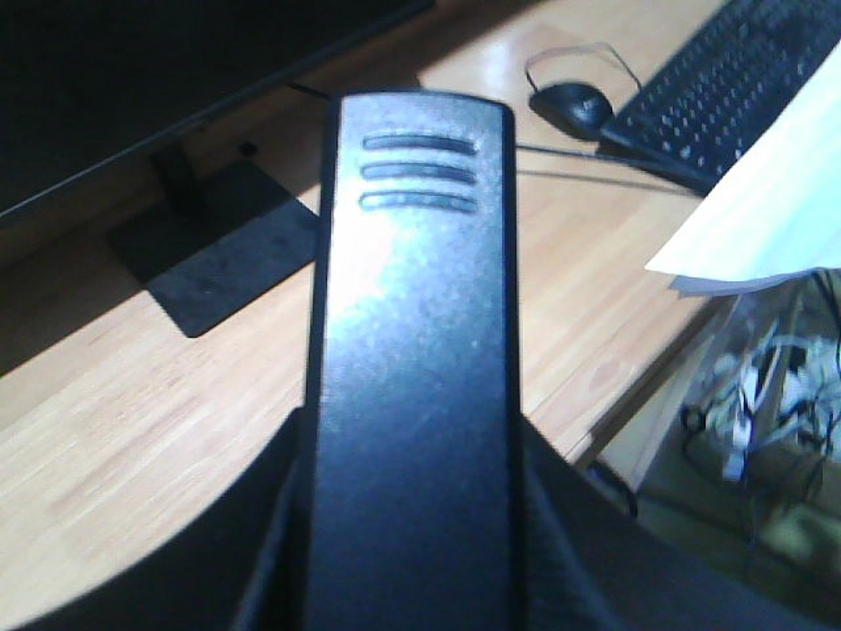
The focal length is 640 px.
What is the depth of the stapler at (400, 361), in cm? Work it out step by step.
Physical size ≈ 3.1 cm
Endpoints: (308, 362), (518, 360)
Size in the image = √((518 − 308)² + (362 − 360)²) = 210 px
Depth = focal length × physical size / size in the image = 640 × 3.1 / 210 = 9.4 cm
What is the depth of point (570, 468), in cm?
9.2
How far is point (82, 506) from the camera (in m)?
0.491
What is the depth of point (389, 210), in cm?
10.3
